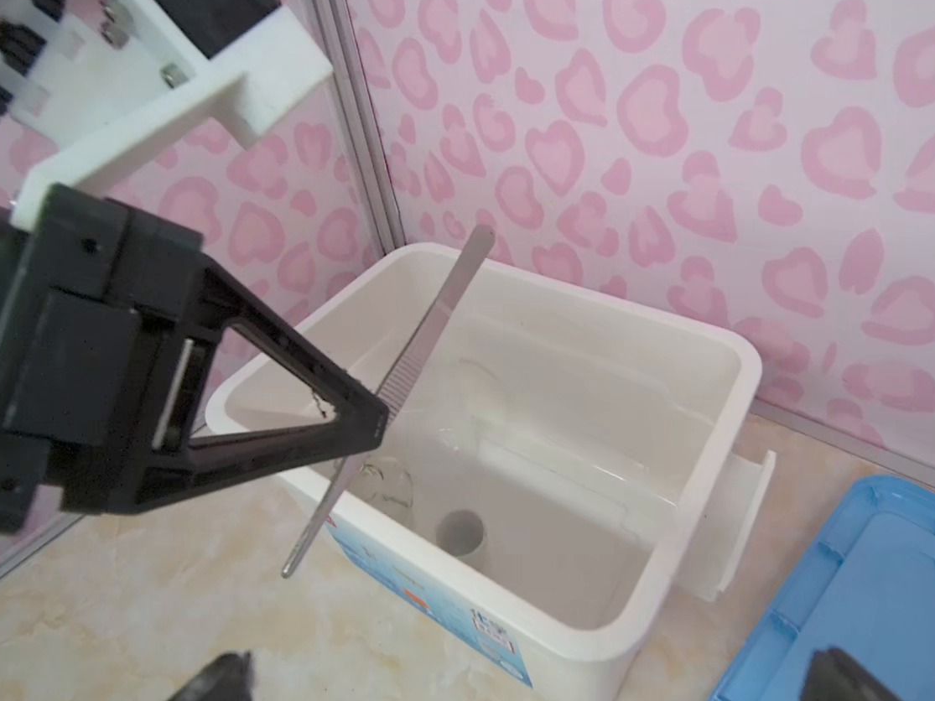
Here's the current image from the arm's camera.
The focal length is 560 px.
For the white handle at column 717, row 546 to end up horizontally centred in the image, which way sideways does it need to move?
Options: left | right
left
What 3D move in camera directions (left/right, up/down, forward/back) takes the large white bin at column 566, row 424 to the position of the white handle at column 717, row 546?
Options: left by 0.066 m, up by 0.039 m and back by 0.216 m | right by 0.066 m, up by 0.039 m and back by 0.216 m | right by 0.066 m, down by 0.039 m and back by 0.216 m | left by 0.066 m, down by 0.039 m and back by 0.216 m
right by 0.066 m, down by 0.039 m and back by 0.216 m
